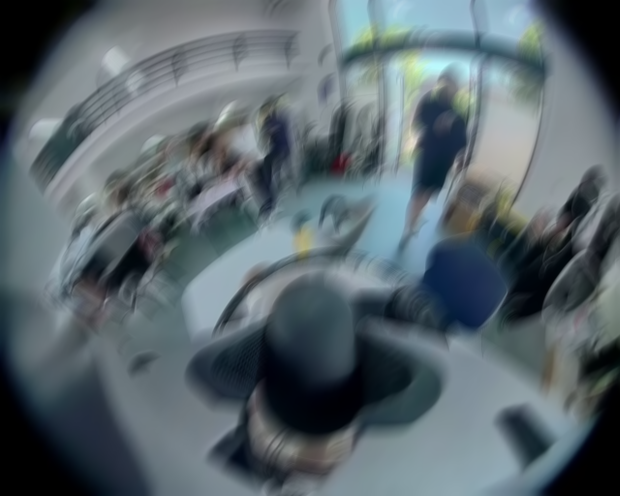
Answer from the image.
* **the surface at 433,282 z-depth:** 0.73 m.
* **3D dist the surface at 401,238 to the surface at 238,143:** 2.57 m.
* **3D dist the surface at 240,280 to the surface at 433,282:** 1.06 m.
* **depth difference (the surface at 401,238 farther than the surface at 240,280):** 1.22 m.
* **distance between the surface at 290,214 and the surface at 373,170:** 2.34 m.
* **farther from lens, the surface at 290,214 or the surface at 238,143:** The surface at 290,214.
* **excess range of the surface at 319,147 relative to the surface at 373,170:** 0.68 m.
